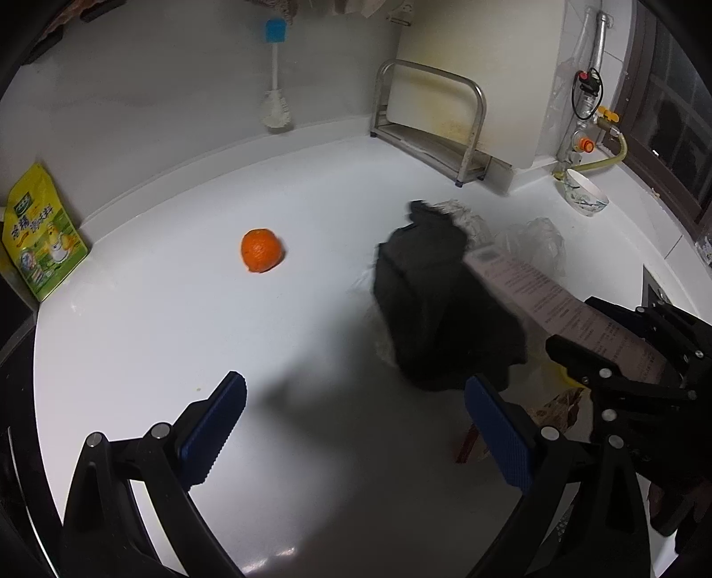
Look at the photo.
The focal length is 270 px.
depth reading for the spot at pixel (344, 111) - 0.402 m
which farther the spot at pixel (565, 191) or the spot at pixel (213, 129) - The spot at pixel (565, 191)
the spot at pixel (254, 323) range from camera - 0.215 m
